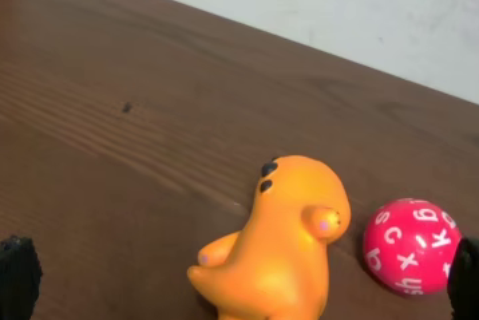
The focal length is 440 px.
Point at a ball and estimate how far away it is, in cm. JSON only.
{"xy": [411, 232], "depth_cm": 28.3}
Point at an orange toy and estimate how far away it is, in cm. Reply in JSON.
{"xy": [262, 273], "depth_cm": 22.1}
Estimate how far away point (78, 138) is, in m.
0.362
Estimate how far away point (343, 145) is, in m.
0.439
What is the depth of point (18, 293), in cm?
8.8
